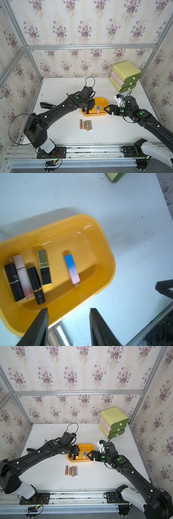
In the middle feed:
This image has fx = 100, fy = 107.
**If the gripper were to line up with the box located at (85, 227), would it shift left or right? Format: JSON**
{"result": "right"}

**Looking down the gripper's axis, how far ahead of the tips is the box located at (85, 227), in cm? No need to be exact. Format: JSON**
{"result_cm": 20}

